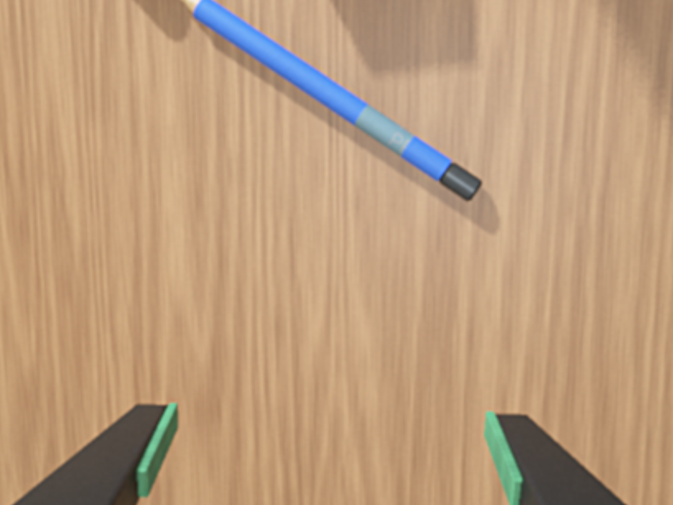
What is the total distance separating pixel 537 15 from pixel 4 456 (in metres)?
0.262

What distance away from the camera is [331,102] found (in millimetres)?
242

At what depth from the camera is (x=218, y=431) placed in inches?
10.92

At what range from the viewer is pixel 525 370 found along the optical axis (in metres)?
0.249

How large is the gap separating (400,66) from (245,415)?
0.448 feet

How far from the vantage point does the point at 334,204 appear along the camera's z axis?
10.03 inches

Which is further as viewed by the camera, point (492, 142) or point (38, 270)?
point (38, 270)

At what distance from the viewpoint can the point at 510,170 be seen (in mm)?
240

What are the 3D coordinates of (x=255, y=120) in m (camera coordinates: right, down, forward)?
(-0.028, -0.045, 0.256)

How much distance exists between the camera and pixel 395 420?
0.857ft

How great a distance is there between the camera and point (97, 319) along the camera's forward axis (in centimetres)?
28.1

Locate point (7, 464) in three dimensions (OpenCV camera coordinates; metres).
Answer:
(-0.134, 0.087, 0.301)

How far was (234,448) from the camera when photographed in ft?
0.909

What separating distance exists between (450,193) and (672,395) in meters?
0.098

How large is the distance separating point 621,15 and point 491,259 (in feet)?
0.277
